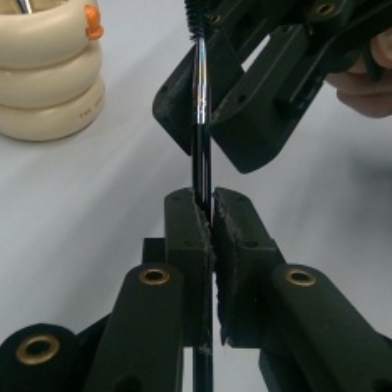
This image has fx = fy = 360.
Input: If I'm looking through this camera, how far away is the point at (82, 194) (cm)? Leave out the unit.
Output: 25.7
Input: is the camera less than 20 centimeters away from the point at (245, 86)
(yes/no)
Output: Yes
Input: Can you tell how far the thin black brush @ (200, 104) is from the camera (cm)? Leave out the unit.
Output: 10.0
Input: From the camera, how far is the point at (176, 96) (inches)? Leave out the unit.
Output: 4.7
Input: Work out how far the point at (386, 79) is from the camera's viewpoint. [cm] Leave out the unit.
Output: 17.9
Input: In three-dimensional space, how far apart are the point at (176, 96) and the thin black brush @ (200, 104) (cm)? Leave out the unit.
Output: 2.1
